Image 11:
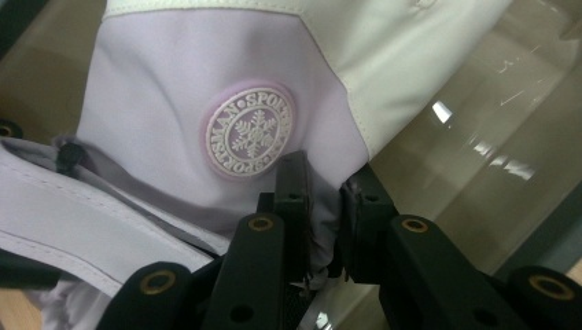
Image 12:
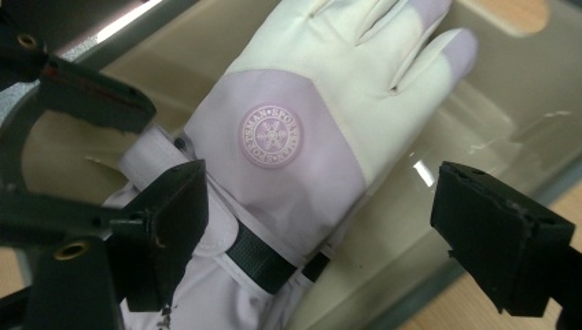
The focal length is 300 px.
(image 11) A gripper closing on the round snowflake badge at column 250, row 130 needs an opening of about 2.2cm.
